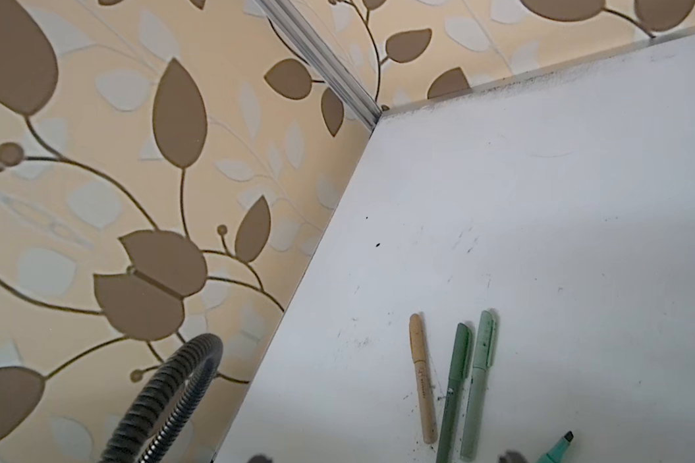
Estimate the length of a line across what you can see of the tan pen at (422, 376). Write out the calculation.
Physical size: about 13.5 cm
Opposite edges: (414, 314), (431, 443)
Apparent size = sqrt((431 - 414)^2 + (443 - 314)^2) = 130 px
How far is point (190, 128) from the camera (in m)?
0.686
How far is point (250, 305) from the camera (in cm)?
75.6
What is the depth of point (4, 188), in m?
0.533
